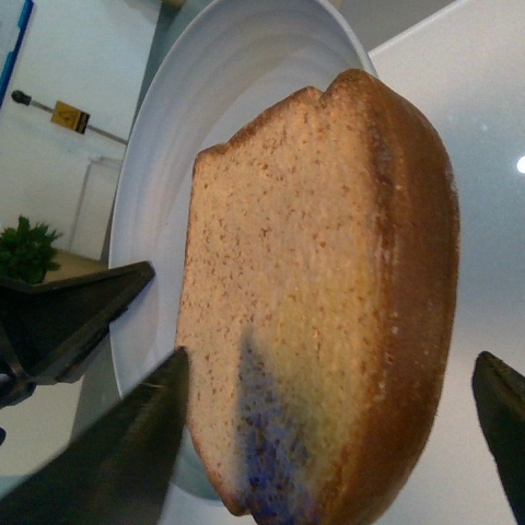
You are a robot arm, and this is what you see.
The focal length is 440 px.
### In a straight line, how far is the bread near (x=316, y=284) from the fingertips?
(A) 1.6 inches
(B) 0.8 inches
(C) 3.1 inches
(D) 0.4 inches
(B)

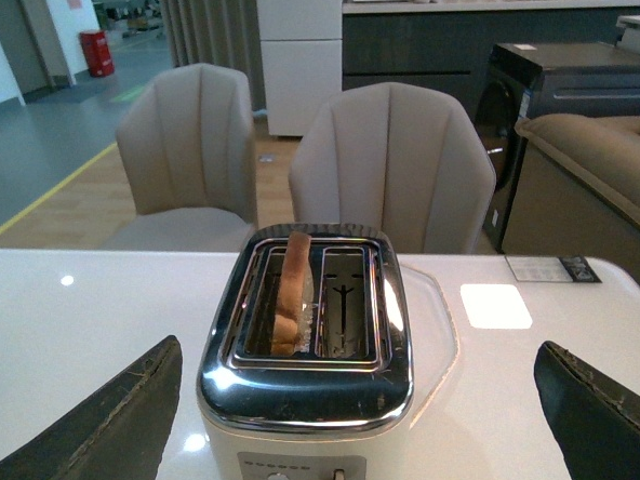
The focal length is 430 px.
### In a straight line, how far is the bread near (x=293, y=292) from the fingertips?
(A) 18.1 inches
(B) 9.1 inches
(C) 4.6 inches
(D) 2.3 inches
(B)

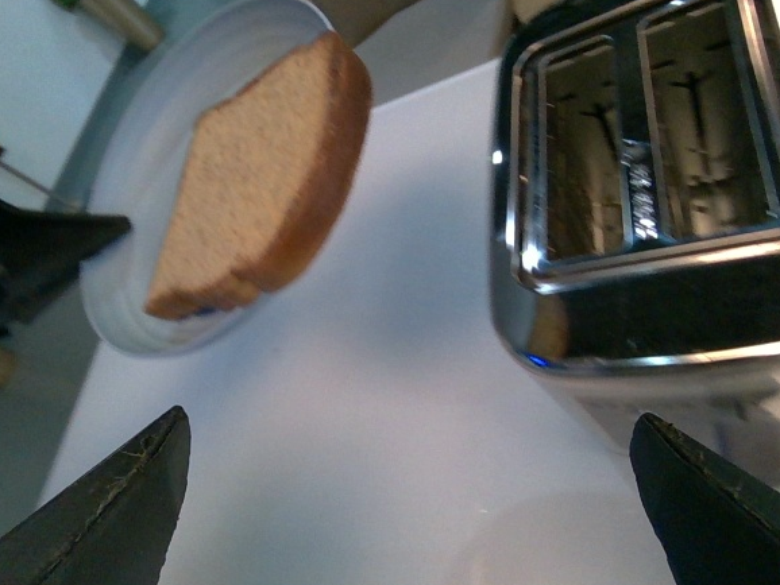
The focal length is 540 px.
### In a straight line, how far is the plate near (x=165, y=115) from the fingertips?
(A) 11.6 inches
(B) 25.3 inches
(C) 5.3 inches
(A)

